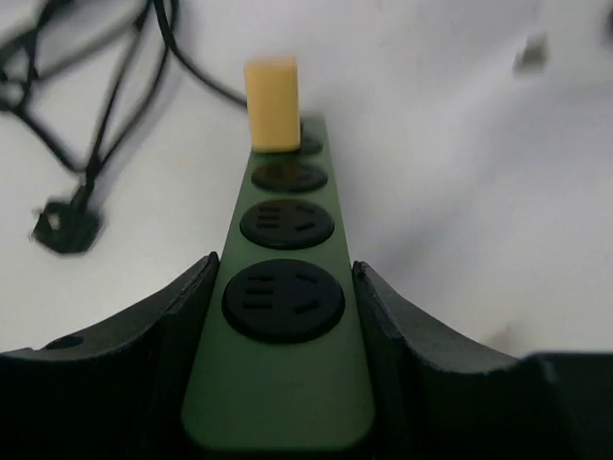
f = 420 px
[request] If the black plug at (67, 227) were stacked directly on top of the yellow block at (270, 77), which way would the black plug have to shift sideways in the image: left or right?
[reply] Right.
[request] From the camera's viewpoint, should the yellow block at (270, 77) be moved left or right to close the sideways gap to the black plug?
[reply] Left.
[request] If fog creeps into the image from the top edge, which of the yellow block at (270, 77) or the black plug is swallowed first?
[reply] The yellow block.
